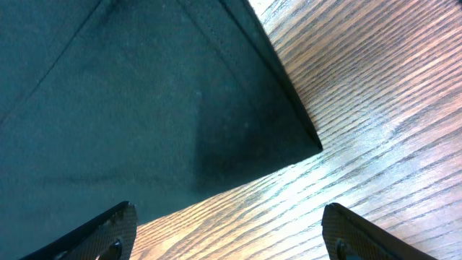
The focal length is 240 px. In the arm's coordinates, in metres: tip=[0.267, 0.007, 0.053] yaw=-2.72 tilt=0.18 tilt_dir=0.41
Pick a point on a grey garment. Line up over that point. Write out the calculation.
Grey garment: pixel (151, 120)
Spot straight below the gripper: (246, 143)
Offset right in the image ≈ -0.064 m
Offset up in the image ≈ 0.010 m
Image right, in the arm's axes = (cos(yaw), sin(yaw)) = (cos(-2.72), sin(-2.72)) = (-0.912, -0.409)
Image up, in the arm's axes = (-sin(yaw), cos(yaw)) = (0.409, -0.912)
Move = offset right · image right + offset up · image up = -0.064 · (-0.912, -0.409) + 0.010 · (0.409, -0.912) = (0.062, 0.017) m
Goal = tip + move = (0.267, 0.007) + (0.062, 0.017) = (0.329, 0.024) m
Length of the move = √(0.062² + 0.017²) = 0.064 m
Lined up to begin with (within 0.02 m)? 0.064 ≥ 0.02, so no
